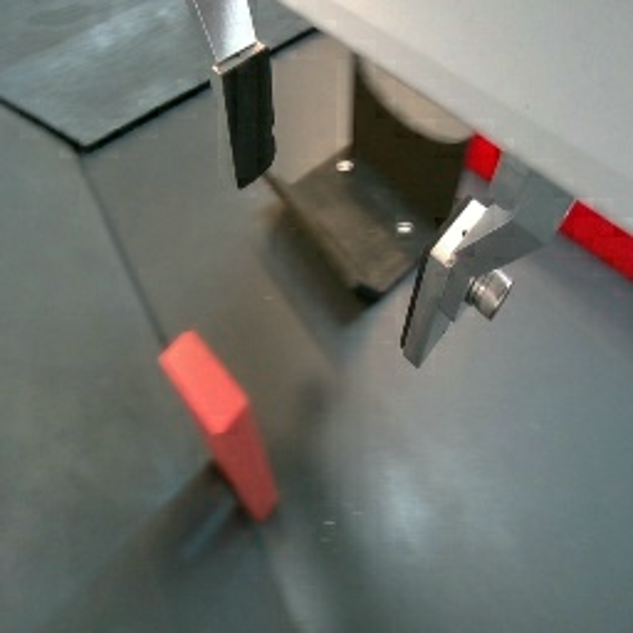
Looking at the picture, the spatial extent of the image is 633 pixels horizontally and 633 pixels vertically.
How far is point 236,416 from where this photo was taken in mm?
152

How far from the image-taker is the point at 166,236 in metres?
0.34

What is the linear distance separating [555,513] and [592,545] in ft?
0.07

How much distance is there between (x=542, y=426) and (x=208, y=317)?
239mm

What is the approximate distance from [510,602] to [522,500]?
1.72 inches

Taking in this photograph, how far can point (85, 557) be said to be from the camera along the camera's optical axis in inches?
6.38

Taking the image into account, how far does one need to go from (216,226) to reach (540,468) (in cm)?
28.1

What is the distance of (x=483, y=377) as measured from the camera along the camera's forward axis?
0.860ft

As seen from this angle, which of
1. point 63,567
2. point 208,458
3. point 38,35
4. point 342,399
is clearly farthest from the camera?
point 38,35

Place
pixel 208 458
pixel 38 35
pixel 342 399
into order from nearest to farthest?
1. pixel 208 458
2. pixel 342 399
3. pixel 38 35

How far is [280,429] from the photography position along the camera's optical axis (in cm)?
25.5

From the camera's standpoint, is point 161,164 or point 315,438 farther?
point 161,164

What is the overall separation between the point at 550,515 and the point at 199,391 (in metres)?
0.21

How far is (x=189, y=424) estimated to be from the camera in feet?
0.80

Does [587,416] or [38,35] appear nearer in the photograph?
[587,416]

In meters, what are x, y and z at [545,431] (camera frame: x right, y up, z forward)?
(0.150, -0.055, 0.243)

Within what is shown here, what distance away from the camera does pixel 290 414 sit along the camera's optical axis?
0.26 metres

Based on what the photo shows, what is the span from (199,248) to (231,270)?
0.04 meters

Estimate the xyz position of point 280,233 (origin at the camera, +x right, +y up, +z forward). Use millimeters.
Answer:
(-25, 54, 334)

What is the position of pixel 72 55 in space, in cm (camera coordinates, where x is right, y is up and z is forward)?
(-24.2, 20.1, 39.2)

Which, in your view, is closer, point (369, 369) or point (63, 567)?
point (63, 567)

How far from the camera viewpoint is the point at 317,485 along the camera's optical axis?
0.24 metres

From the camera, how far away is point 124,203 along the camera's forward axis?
1.194 feet
